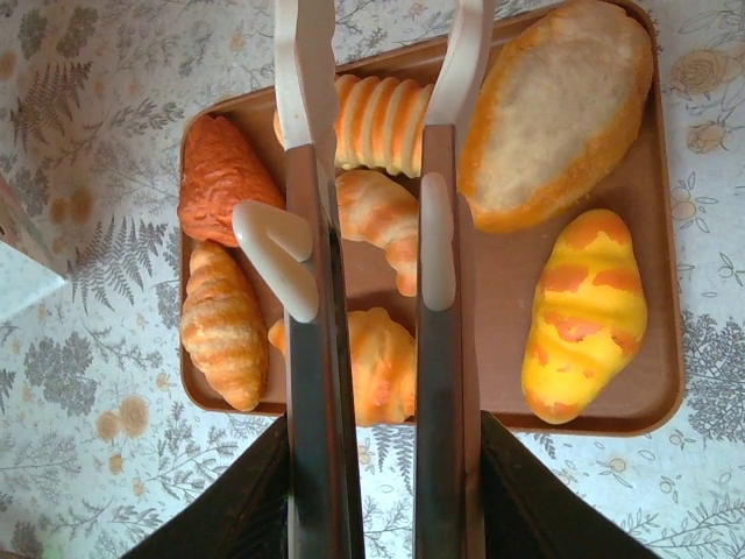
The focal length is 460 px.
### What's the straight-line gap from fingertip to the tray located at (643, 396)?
About 23.4 cm straight-line.

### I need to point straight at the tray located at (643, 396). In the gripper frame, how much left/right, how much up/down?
Move 15.6 cm right and 10.7 cm down.

